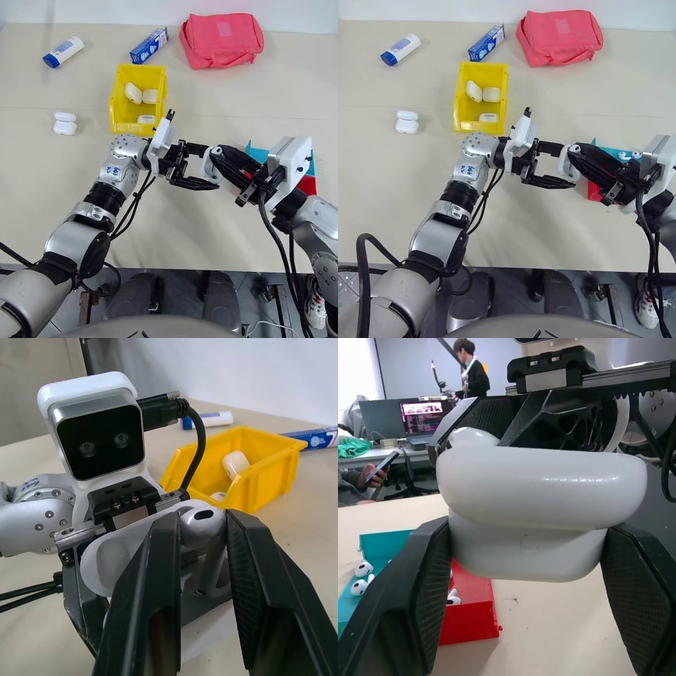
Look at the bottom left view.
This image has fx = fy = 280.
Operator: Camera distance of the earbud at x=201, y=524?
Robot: Approximately 93 millimeters.
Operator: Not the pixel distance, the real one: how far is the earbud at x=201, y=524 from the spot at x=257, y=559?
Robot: Approximately 30 millimeters.
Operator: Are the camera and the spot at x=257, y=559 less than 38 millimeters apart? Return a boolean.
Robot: False
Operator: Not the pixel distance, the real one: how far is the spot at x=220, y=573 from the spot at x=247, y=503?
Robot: Approximately 270 millimeters.
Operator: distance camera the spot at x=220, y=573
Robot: Approximately 107 millimeters.
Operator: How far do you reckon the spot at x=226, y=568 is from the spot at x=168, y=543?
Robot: Approximately 47 millimeters.
